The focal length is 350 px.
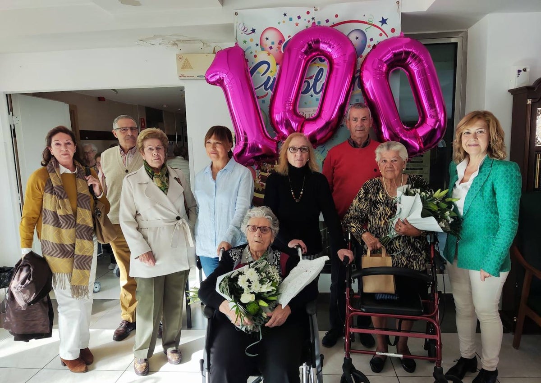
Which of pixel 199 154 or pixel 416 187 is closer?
pixel 416 187

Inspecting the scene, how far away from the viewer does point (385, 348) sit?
2291 millimetres

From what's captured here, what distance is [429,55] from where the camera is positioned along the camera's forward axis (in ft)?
8.76

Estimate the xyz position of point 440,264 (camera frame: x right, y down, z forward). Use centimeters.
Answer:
(96, 41, 196)

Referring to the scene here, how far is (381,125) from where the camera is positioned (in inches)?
109

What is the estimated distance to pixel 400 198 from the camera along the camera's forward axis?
6.57 feet

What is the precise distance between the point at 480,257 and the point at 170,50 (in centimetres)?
324

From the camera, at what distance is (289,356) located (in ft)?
5.43

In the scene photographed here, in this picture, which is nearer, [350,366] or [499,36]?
[350,366]

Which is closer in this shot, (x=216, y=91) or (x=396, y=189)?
(x=396, y=189)

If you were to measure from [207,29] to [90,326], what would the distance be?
2.86 m

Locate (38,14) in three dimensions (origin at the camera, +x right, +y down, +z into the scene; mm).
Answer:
(-2056, -1567, 3074)

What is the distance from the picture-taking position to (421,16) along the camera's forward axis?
2.97 metres

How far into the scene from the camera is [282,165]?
7.69 feet

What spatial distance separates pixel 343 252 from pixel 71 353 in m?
1.99

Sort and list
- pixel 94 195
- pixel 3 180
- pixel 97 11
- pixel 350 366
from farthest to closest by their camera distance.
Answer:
1. pixel 3 180
2. pixel 97 11
3. pixel 94 195
4. pixel 350 366

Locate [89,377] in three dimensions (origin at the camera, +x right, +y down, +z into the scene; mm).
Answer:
(-1237, 1272, 2375)

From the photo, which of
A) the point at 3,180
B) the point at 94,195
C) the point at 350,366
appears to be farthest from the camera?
the point at 3,180

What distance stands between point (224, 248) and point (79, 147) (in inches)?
51.1

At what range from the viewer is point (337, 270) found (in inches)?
98.4

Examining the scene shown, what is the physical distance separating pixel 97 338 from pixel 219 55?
2.53 meters

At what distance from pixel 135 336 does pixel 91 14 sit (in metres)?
2.71

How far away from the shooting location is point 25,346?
2762 millimetres
